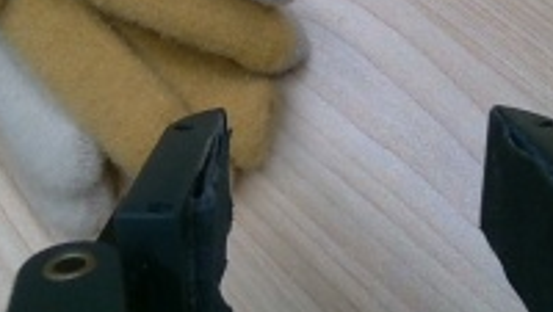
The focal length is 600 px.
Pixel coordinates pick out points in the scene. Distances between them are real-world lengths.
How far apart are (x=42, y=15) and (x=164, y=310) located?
10.7 cm

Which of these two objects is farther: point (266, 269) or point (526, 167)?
point (266, 269)

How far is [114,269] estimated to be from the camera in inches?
2.64

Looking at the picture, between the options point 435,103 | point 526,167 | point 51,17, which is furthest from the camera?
point 435,103

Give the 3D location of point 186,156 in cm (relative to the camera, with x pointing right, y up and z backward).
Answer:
(-1.2, 0.0, -8.4)

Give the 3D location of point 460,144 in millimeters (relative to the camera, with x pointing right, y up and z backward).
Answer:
(53, 3, -170)

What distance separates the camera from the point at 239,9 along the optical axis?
0.16 metres

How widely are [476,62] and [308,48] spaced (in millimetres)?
52

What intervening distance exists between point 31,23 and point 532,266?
0.13 m

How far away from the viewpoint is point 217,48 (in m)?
0.16

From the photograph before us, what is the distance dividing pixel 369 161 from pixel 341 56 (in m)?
0.04

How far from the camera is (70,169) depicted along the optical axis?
6.19 inches

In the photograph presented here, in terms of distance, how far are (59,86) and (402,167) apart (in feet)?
0.31

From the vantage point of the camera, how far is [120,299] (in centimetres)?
6.2

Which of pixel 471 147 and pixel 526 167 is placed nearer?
pixel 526 167

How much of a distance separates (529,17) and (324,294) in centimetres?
10.8

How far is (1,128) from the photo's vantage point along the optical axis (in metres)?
0.17

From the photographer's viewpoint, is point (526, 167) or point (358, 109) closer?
point (526, 167)

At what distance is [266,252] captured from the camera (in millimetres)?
161

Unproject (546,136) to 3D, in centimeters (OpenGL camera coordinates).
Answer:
(3.9, 0.3, -8.5)

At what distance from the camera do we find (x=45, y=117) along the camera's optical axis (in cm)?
15.9

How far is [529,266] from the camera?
0.08 metres

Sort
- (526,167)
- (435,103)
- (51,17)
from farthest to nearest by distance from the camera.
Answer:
(435,103) → (51,17) → (526,167)
